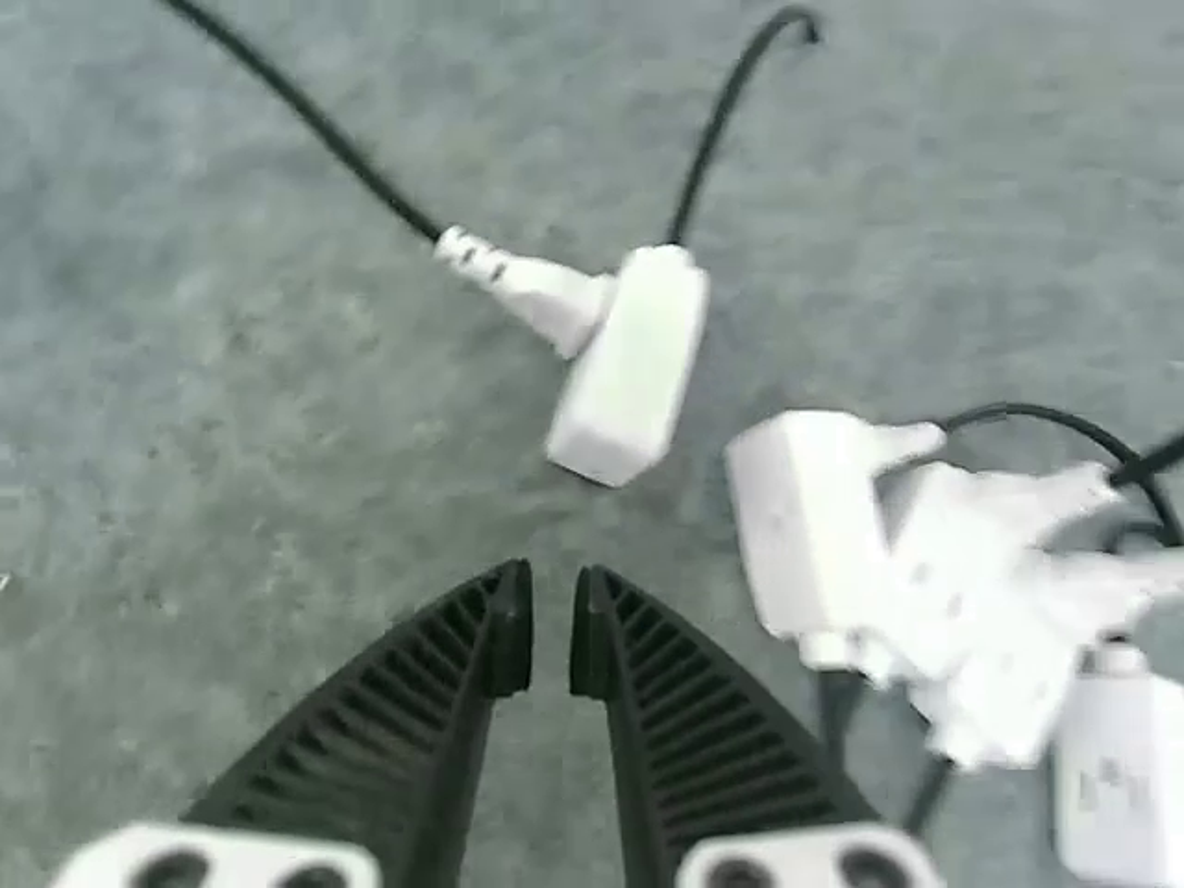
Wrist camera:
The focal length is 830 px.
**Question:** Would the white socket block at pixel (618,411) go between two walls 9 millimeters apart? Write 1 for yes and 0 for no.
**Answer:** 0

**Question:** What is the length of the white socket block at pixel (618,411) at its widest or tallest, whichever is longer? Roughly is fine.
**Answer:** Approximately 54 millimeters

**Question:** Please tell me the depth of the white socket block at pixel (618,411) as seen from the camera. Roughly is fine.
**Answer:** Approximately 173 millimeters

